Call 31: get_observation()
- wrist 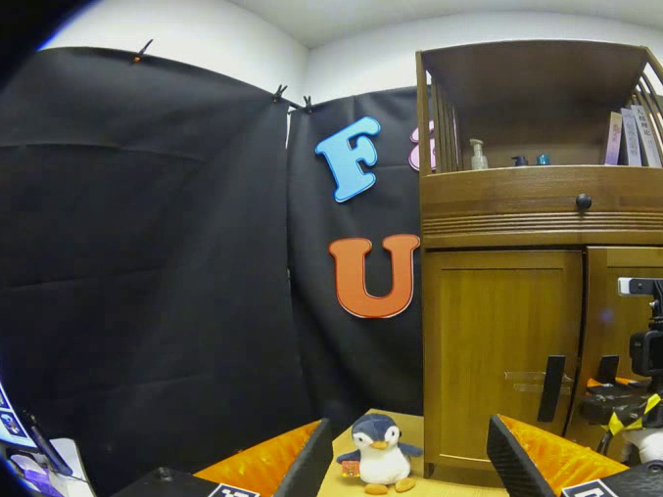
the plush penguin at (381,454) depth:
0.492 meters
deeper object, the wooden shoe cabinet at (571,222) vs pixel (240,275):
pixel (240,275)
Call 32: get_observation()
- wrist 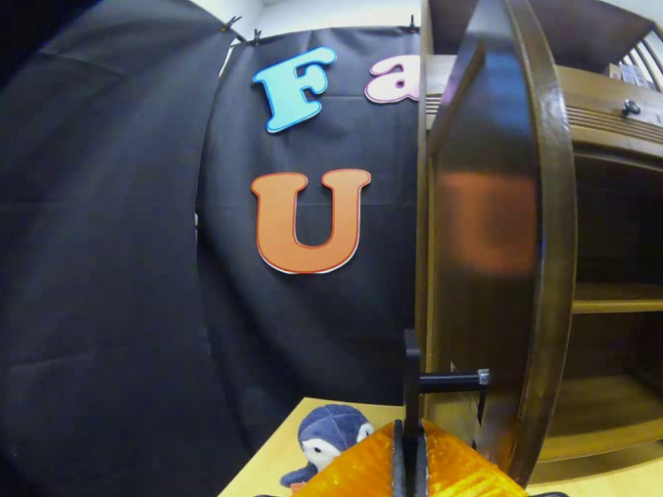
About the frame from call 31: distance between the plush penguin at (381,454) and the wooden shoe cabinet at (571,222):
0.602 meters
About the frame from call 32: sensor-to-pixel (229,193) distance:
0.819 meters
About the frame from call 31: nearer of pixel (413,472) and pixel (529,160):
pixel (413,472)
